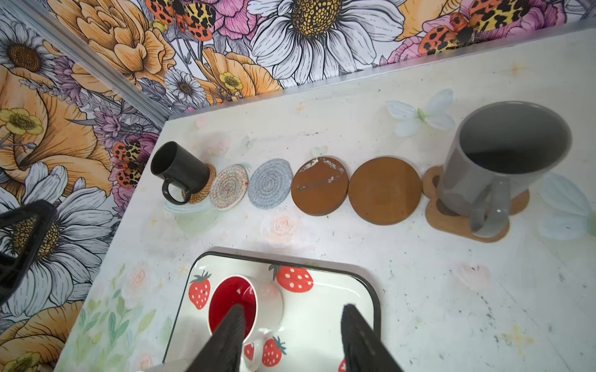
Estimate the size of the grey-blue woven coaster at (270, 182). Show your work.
Physical size ≈ 11.0 cm
Edge pixels: (255, 206), (286, 161)
Apparent size = sqrt((286 - 255)^2 + (206 - 161)^2) = 55 px
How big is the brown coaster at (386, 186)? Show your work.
Physical size ≈ 10.9 cm
Edge pixels: (384, 157), (384, 224)
Apparent size = 224 - 157 = 67 px
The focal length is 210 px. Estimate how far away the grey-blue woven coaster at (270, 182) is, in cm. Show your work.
Depth = focal length * physical size / apparent size = 210 * 11.0 / 55 = 42.0 cm
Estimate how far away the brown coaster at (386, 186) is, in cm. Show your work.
Depth = focal length * physical size / apparent size = 210 * 10.9 / 67 = 34.2 cm
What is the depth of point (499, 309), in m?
0.24
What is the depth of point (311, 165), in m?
0.41
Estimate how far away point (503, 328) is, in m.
0.24
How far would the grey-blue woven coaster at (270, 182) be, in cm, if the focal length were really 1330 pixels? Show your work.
Depth = focal length * physical size / apparent size = 1330 * 11.0 / 55 = 266.0 cm
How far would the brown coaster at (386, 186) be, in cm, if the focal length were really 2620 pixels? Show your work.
Depth = focal length * physical size / apparent size = 2620 * 10.9 / 67 = 426.2 cm
